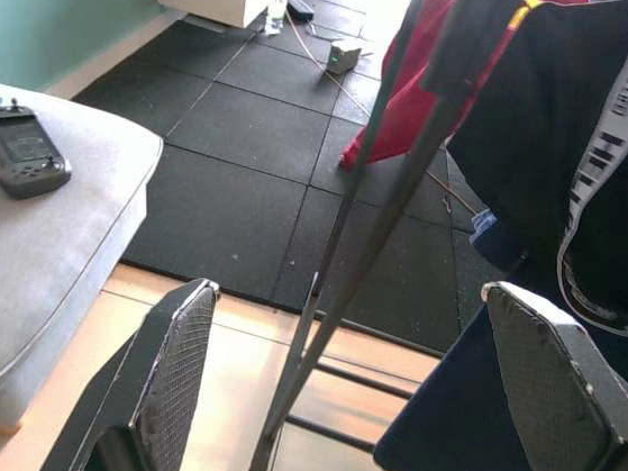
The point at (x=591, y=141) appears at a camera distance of 35 centimeters.
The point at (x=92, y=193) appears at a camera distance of 69 centimeters.
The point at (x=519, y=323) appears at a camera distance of 10 centimeters.
